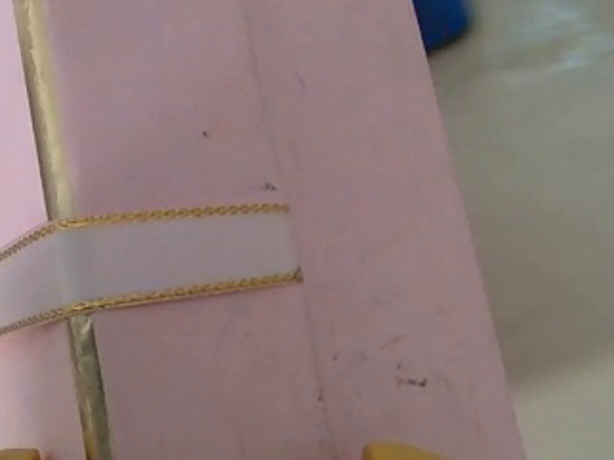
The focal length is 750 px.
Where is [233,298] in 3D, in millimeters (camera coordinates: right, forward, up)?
(-9, 88, -8)

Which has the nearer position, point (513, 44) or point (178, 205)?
point (178, 205)

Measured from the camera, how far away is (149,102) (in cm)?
8.6

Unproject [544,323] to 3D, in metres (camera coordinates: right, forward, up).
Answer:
(0.069, 0.235, -0.028)

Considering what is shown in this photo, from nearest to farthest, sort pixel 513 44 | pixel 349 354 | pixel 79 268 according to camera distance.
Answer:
pixel 79 268
pixel 349 354
pixel 513 44

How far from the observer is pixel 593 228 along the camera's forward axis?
0.233m

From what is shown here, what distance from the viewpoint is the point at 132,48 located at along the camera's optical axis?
86mm

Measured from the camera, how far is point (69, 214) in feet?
0.256

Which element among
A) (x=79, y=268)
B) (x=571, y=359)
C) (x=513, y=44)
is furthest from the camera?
(x=513, y=44)

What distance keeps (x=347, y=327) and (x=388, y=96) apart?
0.123 ft

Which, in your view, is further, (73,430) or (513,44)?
(513,44)

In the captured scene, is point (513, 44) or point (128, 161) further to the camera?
point (513, 44)

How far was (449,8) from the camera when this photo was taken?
0.246m

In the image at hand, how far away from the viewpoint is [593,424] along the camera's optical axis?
22.5 centimetres

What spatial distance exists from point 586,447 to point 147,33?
188 mm

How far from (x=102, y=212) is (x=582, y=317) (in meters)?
0.184

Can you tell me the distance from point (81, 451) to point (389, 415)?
0.142ft

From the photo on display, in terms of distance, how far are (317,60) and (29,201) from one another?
4.8 cm

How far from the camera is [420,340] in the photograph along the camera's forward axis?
0.111 meters

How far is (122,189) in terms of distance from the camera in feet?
0.268

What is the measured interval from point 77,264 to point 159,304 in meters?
0.010

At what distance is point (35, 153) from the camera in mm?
82

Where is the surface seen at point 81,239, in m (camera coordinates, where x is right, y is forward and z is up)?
(-0.024, 0.078, -0.001)
